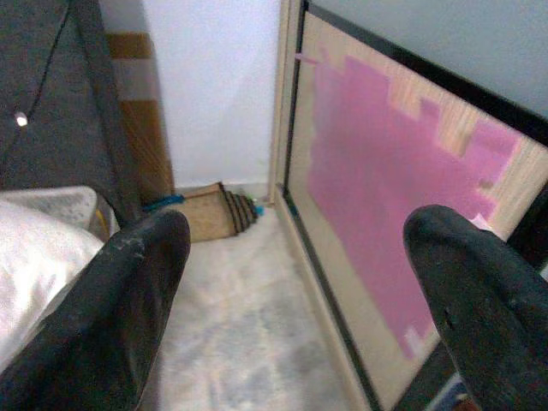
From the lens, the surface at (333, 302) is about 33.5 inches away.
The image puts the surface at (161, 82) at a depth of 40.1 inches.
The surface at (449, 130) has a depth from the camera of 16.8 inches.
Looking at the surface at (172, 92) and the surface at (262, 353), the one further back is the surface at (172, 92).
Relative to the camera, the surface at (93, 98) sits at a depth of 26.1 inches.
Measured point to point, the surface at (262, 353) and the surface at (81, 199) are 21.5 inches apart.
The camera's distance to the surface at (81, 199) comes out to 28.7 inches.
